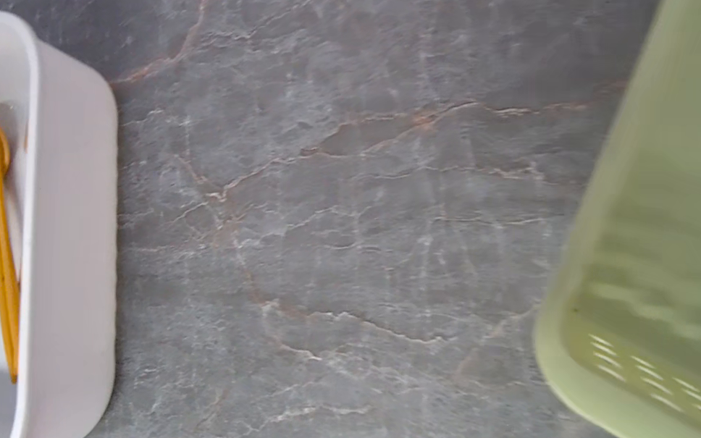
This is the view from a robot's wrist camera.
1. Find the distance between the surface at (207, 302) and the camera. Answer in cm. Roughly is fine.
Roughly 28 centimetres.
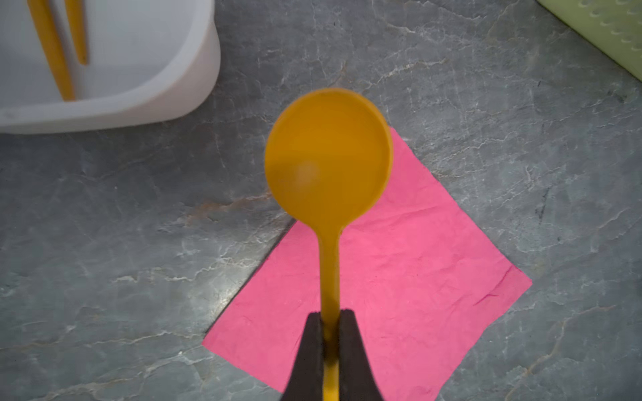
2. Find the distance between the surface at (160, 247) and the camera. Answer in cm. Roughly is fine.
Roughly 15 centimetres.
